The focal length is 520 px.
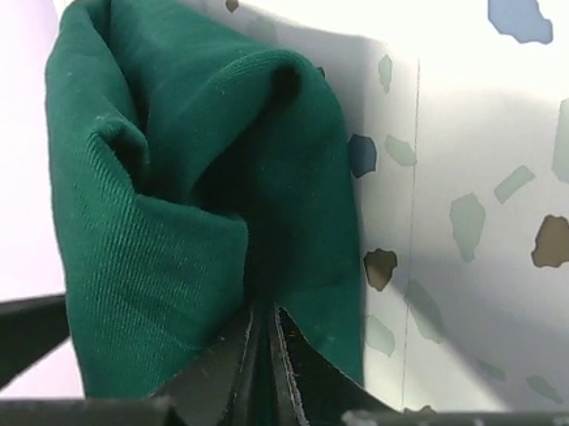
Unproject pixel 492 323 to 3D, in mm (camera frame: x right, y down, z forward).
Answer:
(48, 26, 118)

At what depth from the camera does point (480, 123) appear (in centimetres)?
10.5

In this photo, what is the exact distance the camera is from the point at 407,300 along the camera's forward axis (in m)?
0.146

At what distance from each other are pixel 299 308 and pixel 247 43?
0.079m

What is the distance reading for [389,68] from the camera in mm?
123

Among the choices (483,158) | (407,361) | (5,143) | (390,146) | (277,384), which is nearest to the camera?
(277,384)

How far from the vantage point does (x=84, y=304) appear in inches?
4.75

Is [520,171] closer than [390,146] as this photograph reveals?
Yes

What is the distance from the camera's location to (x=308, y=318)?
156 mm

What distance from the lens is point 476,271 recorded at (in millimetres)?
118

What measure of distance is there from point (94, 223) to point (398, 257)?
0.265ft

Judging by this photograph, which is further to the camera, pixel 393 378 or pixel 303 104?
pixel 393 378

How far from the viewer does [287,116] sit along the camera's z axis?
0.138m

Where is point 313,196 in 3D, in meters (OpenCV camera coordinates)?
(0.008, -0.005, 0.146)

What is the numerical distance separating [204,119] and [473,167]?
6.6 cm

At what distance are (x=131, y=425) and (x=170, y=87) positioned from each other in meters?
0.123

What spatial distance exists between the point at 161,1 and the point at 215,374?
157 millimetres

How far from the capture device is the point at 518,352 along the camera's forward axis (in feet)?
0.373

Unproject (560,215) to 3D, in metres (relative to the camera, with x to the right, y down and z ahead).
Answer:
(0.050, 0.001, 0.095)

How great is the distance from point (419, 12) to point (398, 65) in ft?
0.044

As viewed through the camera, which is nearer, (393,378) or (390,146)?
(390,146)

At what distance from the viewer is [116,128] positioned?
0.397 ft

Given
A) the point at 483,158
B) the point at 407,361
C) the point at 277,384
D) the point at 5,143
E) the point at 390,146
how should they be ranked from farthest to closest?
the point at 5,143
the point at 407,361
the point at 390,146
the point at 483,158
the point at 277,384
